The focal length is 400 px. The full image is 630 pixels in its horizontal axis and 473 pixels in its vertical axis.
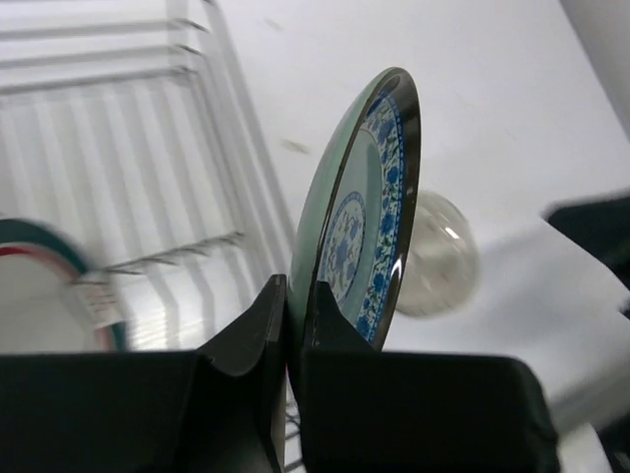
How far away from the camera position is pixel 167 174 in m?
0.42

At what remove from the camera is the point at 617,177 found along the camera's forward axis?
1.955 feet

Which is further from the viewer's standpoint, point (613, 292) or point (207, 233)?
point (613, 292)

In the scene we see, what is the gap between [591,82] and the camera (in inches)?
25.17

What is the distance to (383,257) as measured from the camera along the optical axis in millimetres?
227

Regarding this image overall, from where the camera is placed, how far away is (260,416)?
6.2 centimetres

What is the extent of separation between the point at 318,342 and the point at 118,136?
16.21 inches

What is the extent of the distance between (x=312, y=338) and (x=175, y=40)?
0.48 m

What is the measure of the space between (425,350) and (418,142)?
300 millimetres

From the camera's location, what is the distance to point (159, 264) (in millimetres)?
392

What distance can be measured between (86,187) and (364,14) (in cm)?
42.7

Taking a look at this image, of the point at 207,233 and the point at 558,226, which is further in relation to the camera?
the point at 207,233

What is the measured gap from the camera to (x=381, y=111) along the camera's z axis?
0.574 feet

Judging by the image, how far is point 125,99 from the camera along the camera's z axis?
42.9 cm

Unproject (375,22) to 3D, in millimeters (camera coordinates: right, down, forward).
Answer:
(84, -300, 552)

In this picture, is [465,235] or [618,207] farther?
[465,235]

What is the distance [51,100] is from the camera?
1.336 ft

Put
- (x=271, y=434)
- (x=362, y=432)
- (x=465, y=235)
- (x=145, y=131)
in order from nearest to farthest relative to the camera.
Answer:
(x=362, y=432) < (x=271, y=434) < (x=145, y=131) < (x=465, y=235)

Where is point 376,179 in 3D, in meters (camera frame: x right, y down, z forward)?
(0.032, -0.030, 0.207)

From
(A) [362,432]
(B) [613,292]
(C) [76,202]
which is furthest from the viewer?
(B) [613,292]

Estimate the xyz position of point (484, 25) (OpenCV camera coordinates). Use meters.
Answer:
(0.263, -0.328, 0.609)

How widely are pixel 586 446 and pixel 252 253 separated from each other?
45.5cm
